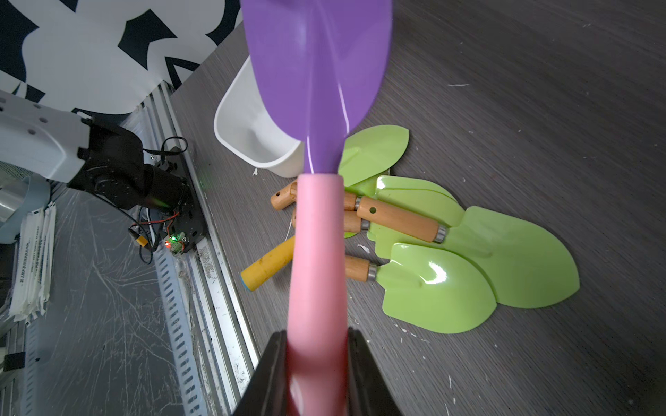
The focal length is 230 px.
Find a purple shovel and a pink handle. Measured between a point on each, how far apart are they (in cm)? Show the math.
Purple shovel: pixel (297, 74), depth ≈ 8.8 cm
Pink handle: pixel (304, 343), depth ≈ 7.3 cm
Gap across the image ≈ 8.6 cm
Depth gap = 8.8 - 7.3 = 1.5 cm
Distance = √(gap across the image² + depth gap²) = √(8.6² + 1.5²) = 8.7 cm
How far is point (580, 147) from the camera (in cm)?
21.5
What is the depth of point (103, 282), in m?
0.45
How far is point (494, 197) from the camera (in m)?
0.23
